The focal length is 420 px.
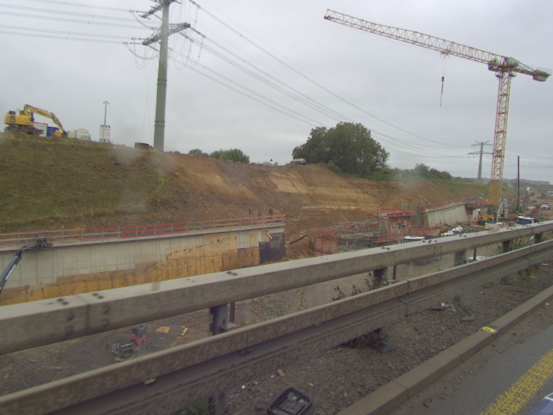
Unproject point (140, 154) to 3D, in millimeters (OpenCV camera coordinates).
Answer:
(-18790, -7070, 56155)

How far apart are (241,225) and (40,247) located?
2603 cm

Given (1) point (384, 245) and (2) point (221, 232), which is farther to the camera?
(1) point (384, 245)

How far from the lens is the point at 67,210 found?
40144 mm

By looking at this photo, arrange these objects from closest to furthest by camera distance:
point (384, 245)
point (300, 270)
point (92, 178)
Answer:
point (92, 178) → point (300, 270) → point (384, 245)

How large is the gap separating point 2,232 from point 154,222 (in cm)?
1663

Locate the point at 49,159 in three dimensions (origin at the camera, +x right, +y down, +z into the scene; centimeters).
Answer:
(-2615, -533, 4534)

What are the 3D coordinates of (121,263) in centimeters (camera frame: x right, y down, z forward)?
(-1492, 517, 3910)

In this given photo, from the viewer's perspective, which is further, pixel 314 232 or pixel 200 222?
pixel 314 232

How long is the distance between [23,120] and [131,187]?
58.9 ft

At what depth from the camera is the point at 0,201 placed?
36795 mm

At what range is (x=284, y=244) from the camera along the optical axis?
56401 millimetres

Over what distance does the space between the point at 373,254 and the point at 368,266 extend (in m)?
9.30

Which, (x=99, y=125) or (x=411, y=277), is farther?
(x=99, y=125)

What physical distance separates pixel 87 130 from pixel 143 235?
1511 inches

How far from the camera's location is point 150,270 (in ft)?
135

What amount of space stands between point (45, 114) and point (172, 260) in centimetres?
2862

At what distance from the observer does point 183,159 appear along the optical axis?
72915 millimetres

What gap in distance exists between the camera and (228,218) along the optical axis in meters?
52.8

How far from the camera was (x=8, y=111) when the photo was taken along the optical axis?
4962 cm

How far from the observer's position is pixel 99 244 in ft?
124

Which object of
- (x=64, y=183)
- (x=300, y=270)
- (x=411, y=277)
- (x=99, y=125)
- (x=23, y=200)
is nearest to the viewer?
(x=411, y=277)

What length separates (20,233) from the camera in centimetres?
3505
